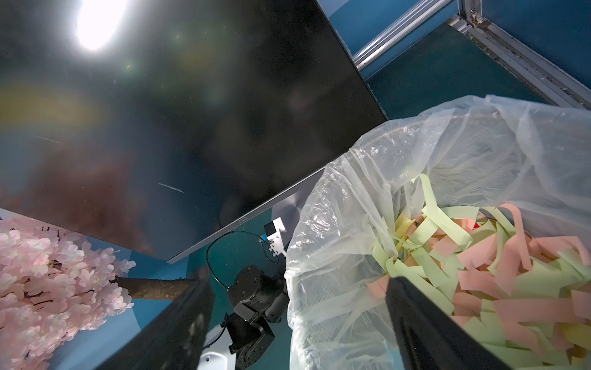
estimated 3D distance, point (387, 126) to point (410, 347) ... 6.2 inches.
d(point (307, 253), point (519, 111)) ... 7.2 inches.
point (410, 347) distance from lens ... 3.0 inches.
